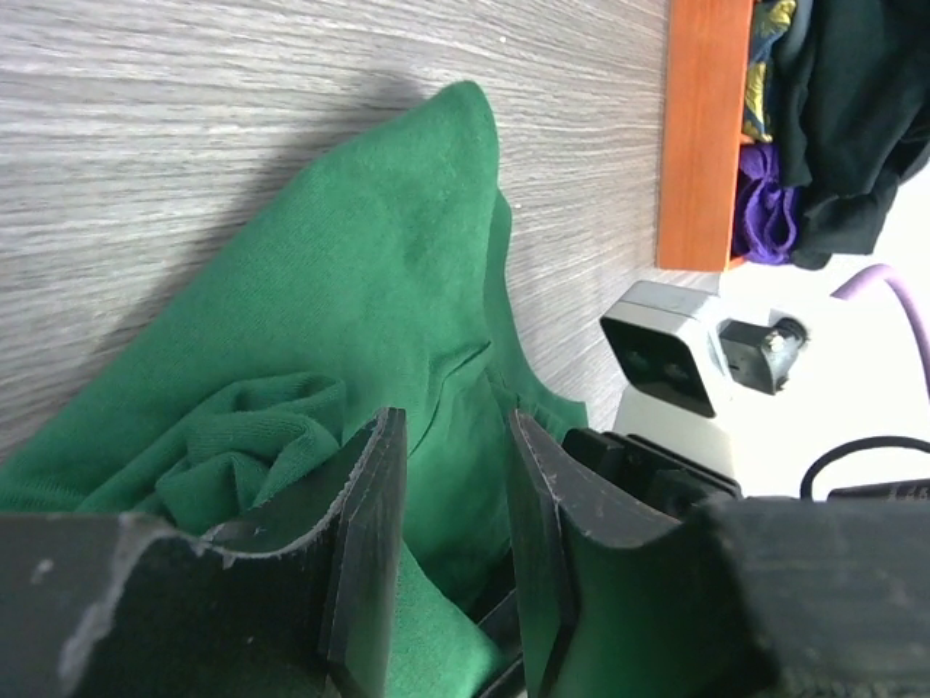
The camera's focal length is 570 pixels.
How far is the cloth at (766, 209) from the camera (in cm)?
40.7
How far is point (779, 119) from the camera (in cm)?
39.3
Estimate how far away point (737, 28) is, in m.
0.345
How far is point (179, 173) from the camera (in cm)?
12.5
